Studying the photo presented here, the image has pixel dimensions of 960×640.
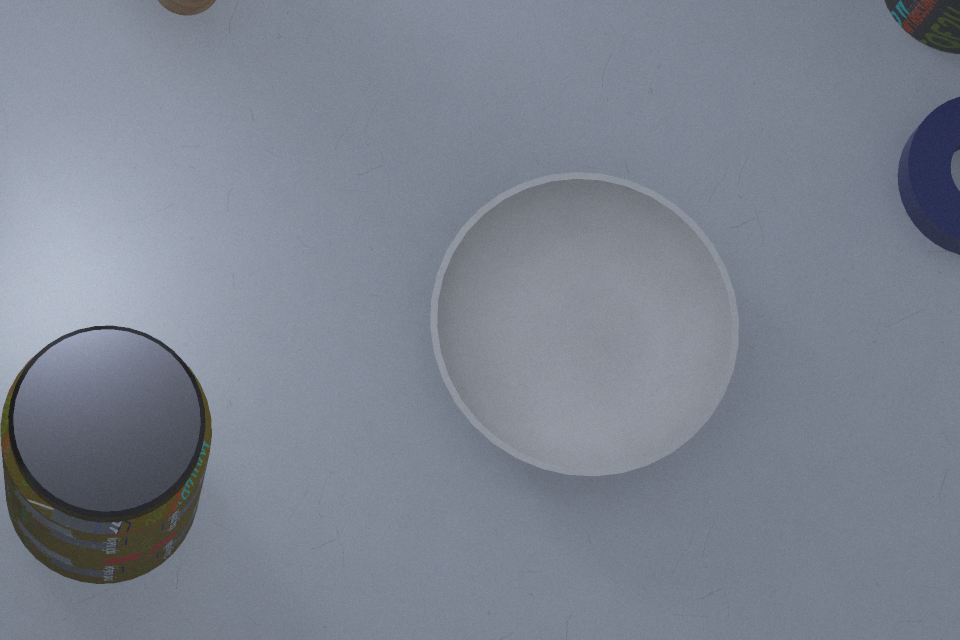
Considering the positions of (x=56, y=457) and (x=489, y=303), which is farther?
(x=489, y=303)

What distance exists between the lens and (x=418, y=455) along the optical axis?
141.5cm

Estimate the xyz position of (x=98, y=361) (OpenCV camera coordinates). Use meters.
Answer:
(-0.146, 0.016, 1.256)

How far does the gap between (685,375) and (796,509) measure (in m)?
0.08

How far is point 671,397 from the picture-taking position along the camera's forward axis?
142.4 cm

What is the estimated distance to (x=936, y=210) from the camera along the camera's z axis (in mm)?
1450

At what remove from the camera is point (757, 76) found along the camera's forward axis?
1.48 metres

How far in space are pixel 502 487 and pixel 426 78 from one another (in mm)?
187

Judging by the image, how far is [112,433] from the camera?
4.100ft

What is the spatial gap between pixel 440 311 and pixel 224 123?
0.430 feet

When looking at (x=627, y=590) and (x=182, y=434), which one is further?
(x=627, y=590)

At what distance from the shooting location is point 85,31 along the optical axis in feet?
4.73

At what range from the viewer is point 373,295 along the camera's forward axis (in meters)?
1.43

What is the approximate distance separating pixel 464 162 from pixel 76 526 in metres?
0.28

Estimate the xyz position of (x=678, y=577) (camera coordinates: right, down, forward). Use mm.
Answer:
(86, 111, 1416)

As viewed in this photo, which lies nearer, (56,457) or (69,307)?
(56,457)

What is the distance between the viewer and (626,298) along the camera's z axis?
4.720ft

